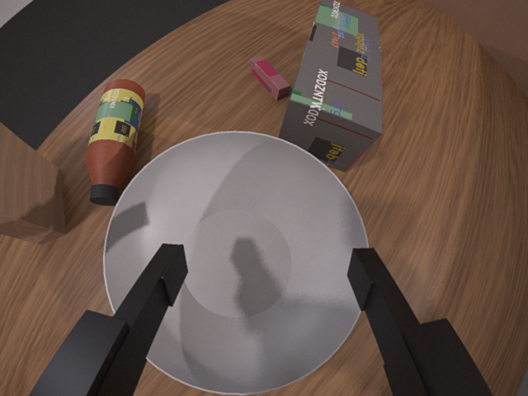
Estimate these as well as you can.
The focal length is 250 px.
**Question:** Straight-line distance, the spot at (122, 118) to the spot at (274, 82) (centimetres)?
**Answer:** 17.7

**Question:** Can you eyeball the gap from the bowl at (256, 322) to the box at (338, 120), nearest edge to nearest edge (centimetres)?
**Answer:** 2.7

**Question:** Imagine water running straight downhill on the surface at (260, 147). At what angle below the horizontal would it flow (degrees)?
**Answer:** 76

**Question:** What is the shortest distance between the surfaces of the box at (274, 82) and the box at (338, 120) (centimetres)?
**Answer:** 0.4

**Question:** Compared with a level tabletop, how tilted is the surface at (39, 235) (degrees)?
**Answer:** 90

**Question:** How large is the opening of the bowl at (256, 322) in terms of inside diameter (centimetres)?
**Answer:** 20.1

